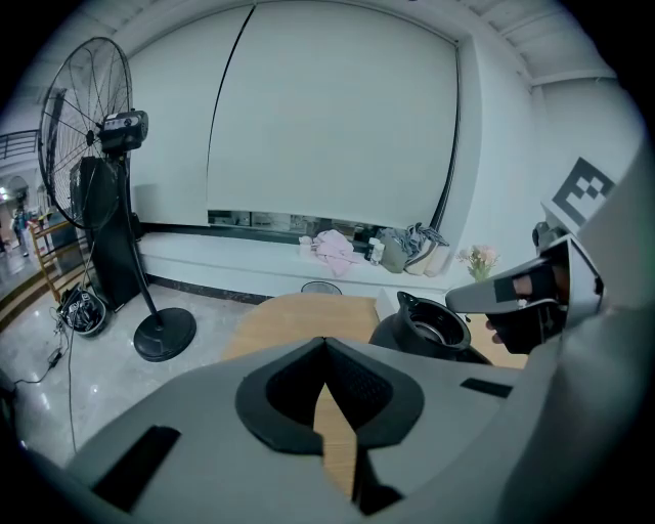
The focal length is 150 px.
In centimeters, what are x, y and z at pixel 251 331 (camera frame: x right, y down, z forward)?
(-18.2, 16.1, 34.0)

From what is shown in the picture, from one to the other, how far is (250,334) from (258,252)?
70.1 centimetres

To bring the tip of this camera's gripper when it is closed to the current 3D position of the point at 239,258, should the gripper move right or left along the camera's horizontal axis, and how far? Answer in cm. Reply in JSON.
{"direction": "left", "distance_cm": 52.5}

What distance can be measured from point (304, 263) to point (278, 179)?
0.53m

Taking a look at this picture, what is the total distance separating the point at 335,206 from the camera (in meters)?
0.94

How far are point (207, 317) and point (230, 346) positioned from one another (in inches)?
30.96

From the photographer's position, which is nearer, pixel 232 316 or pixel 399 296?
pixel 399 296

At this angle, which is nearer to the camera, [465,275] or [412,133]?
[412,133]

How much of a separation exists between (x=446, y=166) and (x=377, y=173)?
1.924ft

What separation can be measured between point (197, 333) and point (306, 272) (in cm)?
76.7

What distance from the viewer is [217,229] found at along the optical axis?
3.438ft

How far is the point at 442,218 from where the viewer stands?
3.267 feet

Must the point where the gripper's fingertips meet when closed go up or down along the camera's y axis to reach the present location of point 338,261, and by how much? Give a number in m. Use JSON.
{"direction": "up", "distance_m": 0.078}

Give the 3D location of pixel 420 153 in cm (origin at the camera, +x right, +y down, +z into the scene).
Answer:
(63.9, -76.3, 81.1)

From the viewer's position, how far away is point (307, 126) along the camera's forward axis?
71.9 cm

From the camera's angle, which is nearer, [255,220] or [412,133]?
[412,133]

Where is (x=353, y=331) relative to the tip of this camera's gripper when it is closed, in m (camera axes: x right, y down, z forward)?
(0.067, 0.123, 0.281)

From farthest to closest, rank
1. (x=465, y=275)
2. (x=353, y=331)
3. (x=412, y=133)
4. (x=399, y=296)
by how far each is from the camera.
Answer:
(x=465, y=275), (x=412, y=133), (x=353, y=331), (x=399, y=296)

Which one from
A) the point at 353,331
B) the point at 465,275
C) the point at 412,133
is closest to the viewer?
the point at 353,331

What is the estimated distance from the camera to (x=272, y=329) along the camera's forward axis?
0.36m

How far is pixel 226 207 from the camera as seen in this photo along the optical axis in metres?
0.87

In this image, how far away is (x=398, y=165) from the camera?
84.8cm

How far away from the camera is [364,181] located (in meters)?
0.89

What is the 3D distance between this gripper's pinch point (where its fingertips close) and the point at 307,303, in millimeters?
359

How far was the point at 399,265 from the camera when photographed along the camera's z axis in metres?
0.91

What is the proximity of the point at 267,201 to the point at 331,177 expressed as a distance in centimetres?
41.7

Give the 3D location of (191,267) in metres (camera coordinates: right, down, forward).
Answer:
(-0.905, 0.014, 0.855)
